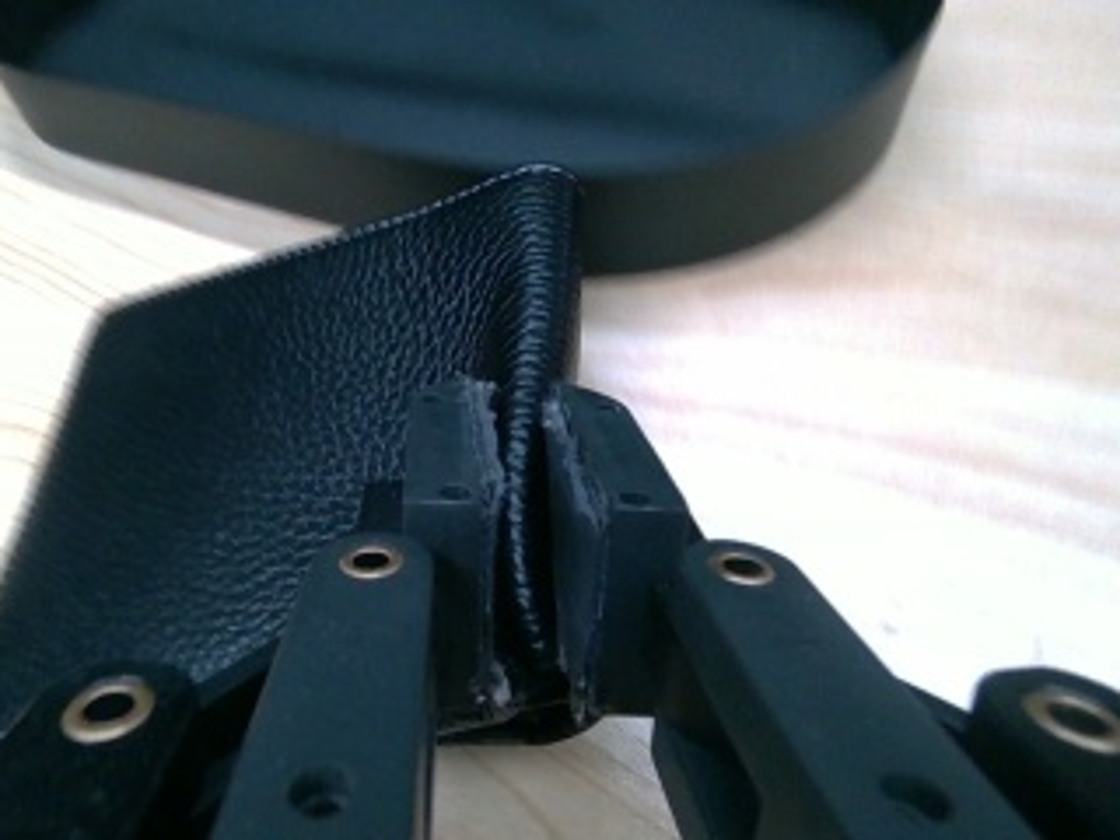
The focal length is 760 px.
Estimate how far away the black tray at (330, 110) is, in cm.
21.3
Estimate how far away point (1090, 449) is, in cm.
13.0
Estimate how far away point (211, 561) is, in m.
0.113
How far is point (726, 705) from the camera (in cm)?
5.8
